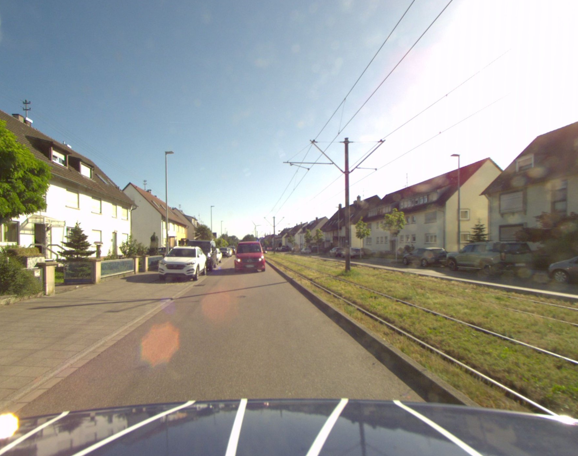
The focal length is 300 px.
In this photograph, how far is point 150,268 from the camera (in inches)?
756

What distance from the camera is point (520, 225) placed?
28.2 metres

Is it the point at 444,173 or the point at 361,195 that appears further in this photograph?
the point at 361,195

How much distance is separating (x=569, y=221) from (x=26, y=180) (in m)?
27.7

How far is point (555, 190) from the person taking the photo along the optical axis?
25760mm

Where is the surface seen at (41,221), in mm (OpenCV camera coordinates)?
(-14509, -414, 15386)

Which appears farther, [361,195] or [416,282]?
[361,195]

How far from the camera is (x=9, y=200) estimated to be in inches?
232

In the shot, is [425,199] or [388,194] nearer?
[425,199]

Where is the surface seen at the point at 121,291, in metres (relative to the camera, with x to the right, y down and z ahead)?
(-6.34, 2.37, 10.14)

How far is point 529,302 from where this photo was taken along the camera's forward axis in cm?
922

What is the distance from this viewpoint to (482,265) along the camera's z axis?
1810 cm

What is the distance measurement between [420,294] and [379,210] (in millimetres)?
46946

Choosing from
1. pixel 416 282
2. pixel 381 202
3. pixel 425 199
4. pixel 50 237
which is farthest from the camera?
pixel 381 202

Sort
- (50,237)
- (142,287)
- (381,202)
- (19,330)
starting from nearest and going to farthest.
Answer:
(19,330), (142,287), (50,237), (381,202)

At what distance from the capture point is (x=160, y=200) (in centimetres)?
5086

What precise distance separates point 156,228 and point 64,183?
75.7 ft

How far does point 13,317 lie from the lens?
581 cm

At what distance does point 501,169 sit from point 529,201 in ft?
42.8

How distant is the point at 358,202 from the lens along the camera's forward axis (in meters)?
73.8

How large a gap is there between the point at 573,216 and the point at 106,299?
85.4 ft

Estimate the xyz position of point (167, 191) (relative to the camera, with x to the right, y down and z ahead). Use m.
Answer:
(-9.17, -2.67, 21.16)

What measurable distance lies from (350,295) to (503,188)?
2607cm
